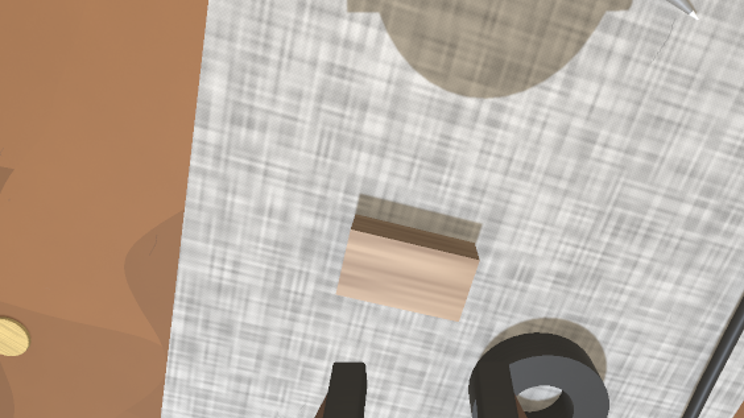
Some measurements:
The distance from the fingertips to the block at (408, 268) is 10.8 cm.
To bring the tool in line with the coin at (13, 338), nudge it left.
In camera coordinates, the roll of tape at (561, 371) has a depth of 23.4 cm.
